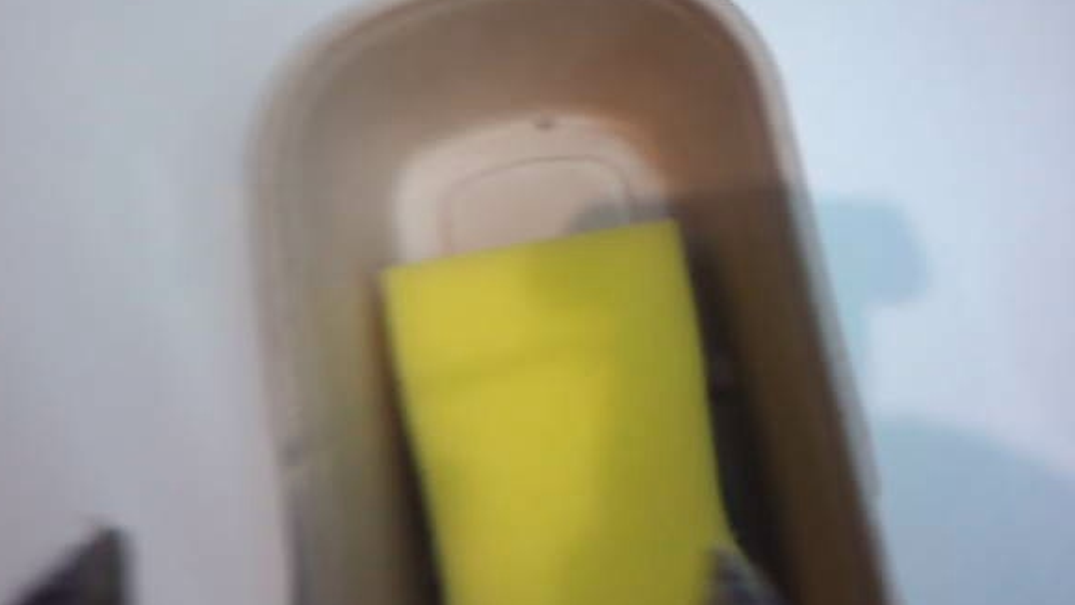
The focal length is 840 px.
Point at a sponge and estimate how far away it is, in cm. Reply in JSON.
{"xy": [548, 366], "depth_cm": 18.2}
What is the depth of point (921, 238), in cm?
20.6
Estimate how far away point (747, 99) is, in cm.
17.4
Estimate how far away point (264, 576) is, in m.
0.219
